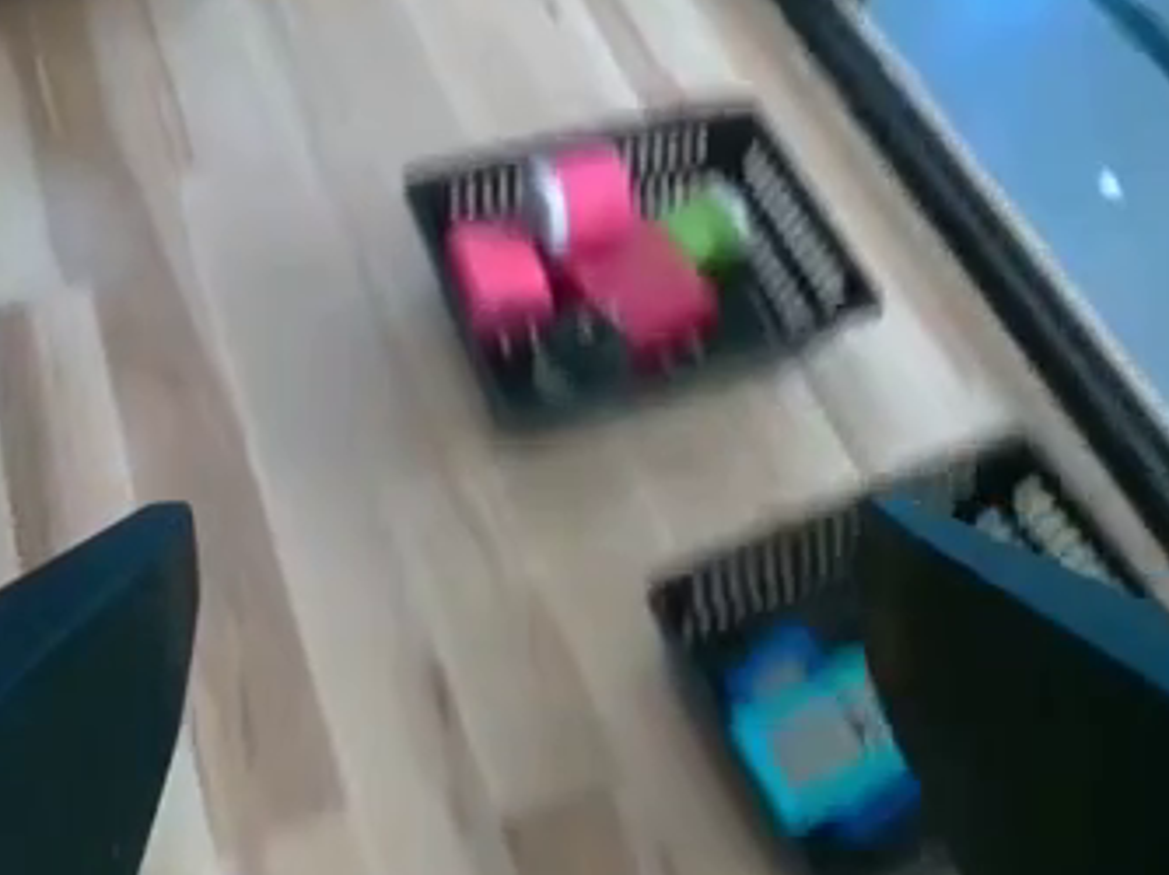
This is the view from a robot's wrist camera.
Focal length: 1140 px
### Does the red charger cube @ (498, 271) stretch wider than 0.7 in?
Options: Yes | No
Yes

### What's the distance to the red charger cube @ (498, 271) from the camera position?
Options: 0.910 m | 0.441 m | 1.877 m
0.441 m

